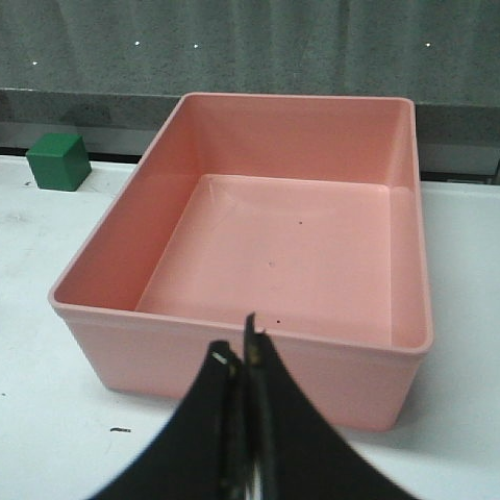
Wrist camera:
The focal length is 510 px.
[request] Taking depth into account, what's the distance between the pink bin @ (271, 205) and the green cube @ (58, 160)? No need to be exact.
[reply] 25 centimetres
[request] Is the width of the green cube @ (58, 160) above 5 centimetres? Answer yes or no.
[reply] Yes
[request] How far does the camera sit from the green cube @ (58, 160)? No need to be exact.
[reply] 59 centimetres
